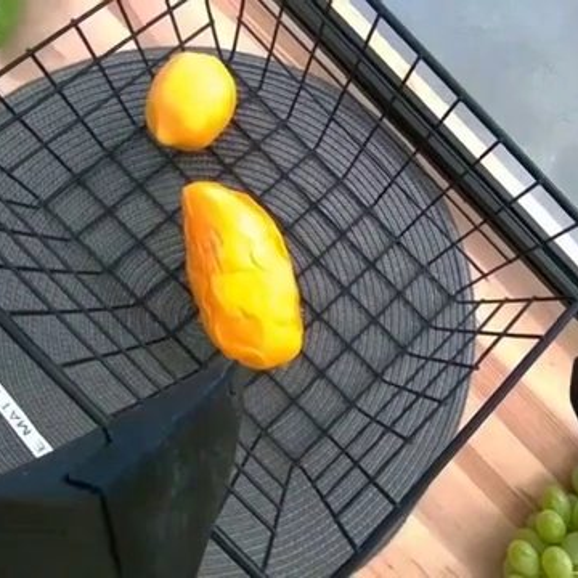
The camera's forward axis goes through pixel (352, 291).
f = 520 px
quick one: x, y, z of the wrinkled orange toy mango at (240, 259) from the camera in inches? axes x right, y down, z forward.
(-2.7, -0.7, 11.4)

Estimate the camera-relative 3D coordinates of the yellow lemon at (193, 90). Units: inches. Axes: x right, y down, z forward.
(-4.1, -4.8, 12.5)

